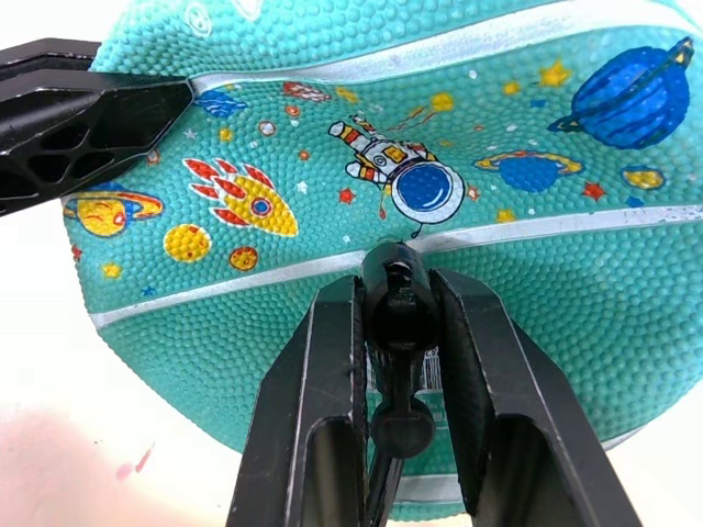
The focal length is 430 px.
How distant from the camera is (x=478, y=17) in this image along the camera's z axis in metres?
0.070

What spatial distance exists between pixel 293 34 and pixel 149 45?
0.117 feet

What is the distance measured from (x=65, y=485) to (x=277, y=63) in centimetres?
23.3

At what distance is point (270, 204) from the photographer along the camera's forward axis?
12.6 cm

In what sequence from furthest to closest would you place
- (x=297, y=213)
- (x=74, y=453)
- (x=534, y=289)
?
1. (x=74, y=453)
2. (x=297, y=213)
3. (x=534, y=289)

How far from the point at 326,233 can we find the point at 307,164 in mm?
21

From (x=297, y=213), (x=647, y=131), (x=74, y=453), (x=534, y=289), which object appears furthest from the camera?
(x=74, y=453)

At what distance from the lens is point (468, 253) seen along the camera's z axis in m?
0.118

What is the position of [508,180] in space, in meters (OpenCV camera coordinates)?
(0.038, -0.020, 0.106)

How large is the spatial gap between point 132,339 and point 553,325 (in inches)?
4.62

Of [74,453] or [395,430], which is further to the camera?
[74,453]

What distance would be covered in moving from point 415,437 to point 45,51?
125mm

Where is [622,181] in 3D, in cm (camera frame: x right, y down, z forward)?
(5.5, -1.6, 8.7)

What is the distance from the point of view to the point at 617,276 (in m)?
0.092

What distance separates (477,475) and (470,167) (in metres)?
0.073

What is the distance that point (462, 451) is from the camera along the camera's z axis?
0.236 feet

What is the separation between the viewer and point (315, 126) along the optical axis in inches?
4.49

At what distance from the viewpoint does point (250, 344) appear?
0.127 meters

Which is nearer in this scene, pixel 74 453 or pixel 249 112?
pixel 249 112

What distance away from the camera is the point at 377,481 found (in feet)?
0.307

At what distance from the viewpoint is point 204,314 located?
129 millimetres

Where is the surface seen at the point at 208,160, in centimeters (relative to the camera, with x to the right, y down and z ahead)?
(-4.0, -2.8, 11.9)

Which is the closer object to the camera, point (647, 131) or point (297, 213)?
point (647, 131)
